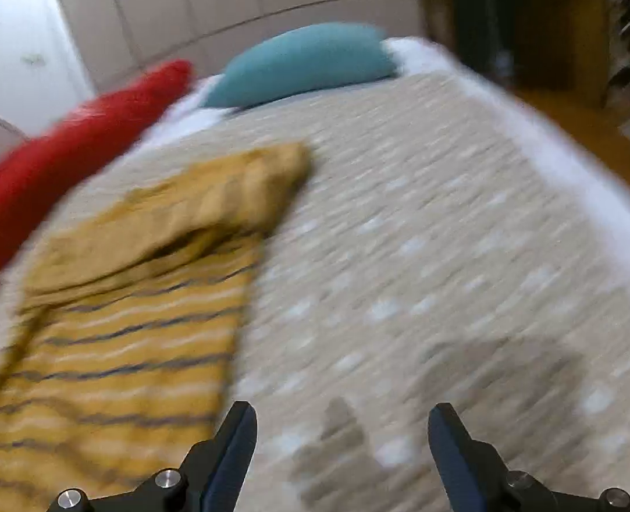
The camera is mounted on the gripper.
Q: Tell me if the sweater at (126,344) is farther away than pixel (328,416).
[A] Yes
[B] No
A: [A]
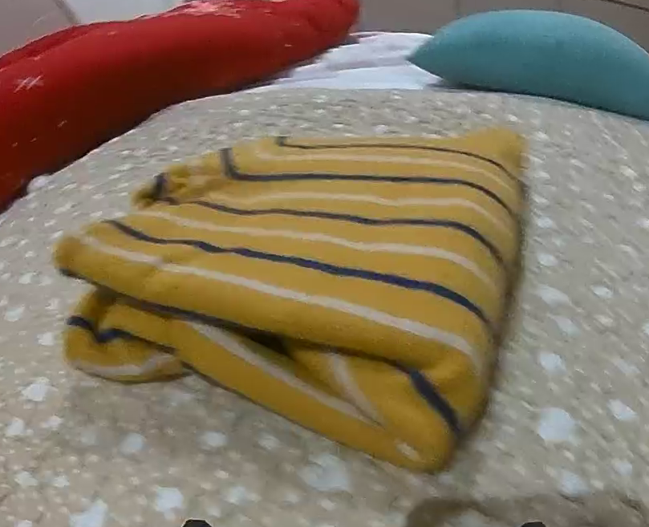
Q: Tell me if the teal pillow at (549,61) is farther away than pixel (392,35).
[A] No
[B] Yes
A: [A]
